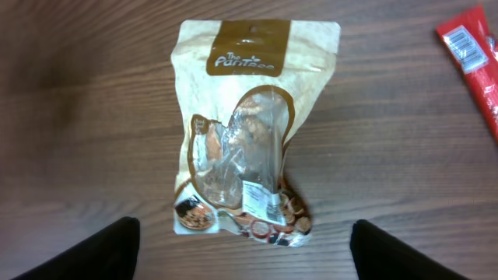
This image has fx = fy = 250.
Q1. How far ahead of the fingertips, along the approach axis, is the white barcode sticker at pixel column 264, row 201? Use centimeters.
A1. 11.7 cm or so.

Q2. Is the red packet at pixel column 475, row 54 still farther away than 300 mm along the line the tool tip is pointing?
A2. No.

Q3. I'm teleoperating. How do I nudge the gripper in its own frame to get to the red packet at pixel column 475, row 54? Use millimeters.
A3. The fingertips will meet the red packet at pixel column 475, row 54 after a gripper-frame move of 173 mm right, 50 mm up and 130 mm forward.

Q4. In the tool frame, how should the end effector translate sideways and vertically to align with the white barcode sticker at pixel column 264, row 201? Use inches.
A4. The in-plane displacement from the gripper axis to the white barcode sticker at pixel column 264, row 201 amounts to 0.6 in right and 3.1 in down.

